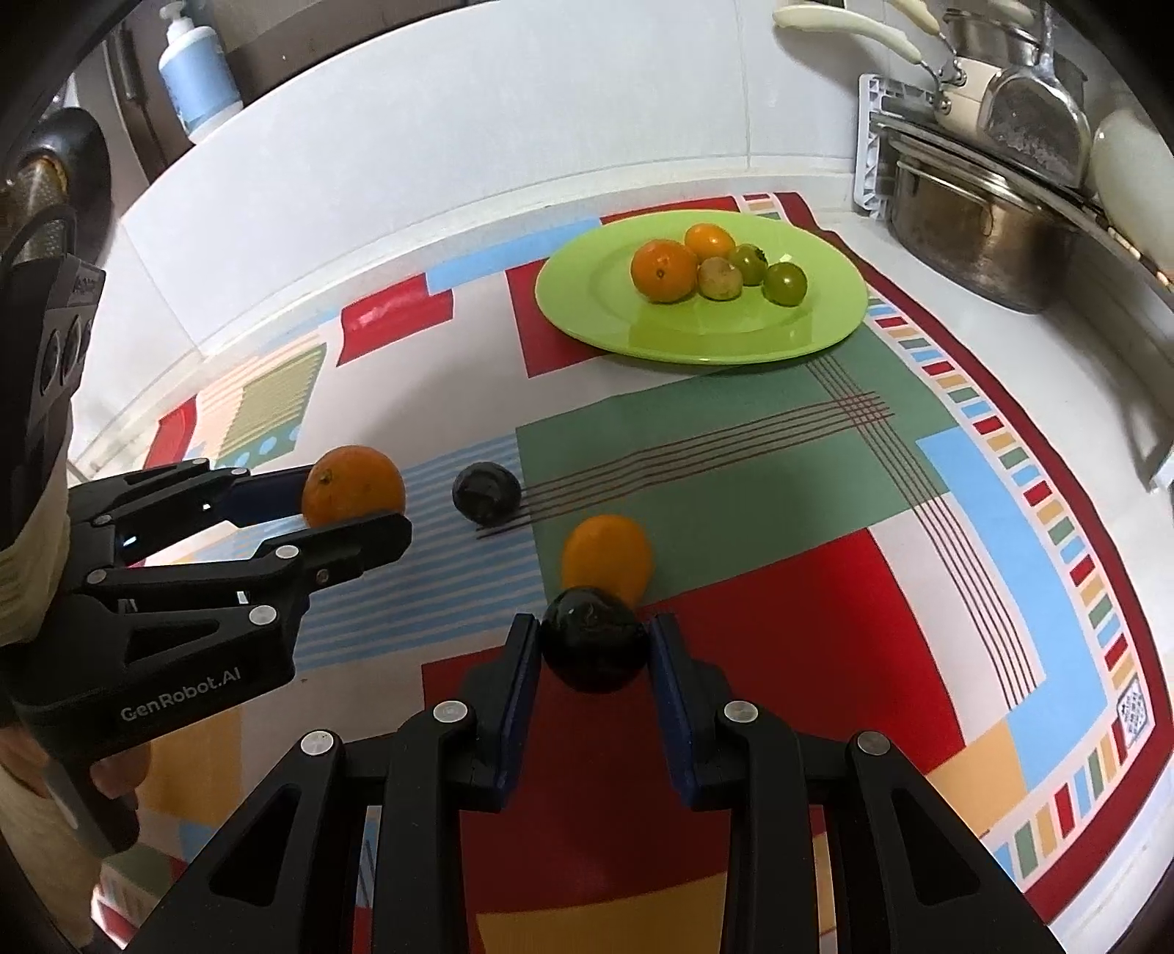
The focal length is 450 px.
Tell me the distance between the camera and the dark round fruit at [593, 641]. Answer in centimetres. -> That's 10.8 cm.
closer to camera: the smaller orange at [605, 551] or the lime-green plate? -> It looks like the smaller orange is nearer.
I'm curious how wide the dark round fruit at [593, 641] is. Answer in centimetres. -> Maybe 2.9 cm.
